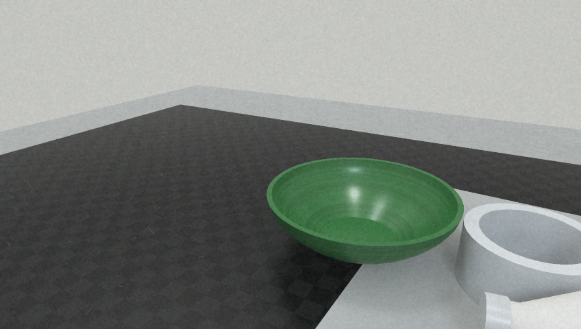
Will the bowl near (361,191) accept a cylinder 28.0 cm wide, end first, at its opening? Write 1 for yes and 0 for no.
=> 0
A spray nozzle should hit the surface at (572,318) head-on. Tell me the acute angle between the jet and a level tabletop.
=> Approximately 56°.
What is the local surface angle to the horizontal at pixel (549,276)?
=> Approximately 89°.
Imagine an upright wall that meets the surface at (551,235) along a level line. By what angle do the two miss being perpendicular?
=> Approximately 90°.
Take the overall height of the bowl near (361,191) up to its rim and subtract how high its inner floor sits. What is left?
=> Approximately 4.8 cm.
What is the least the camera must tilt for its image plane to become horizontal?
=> Approximately 68°.
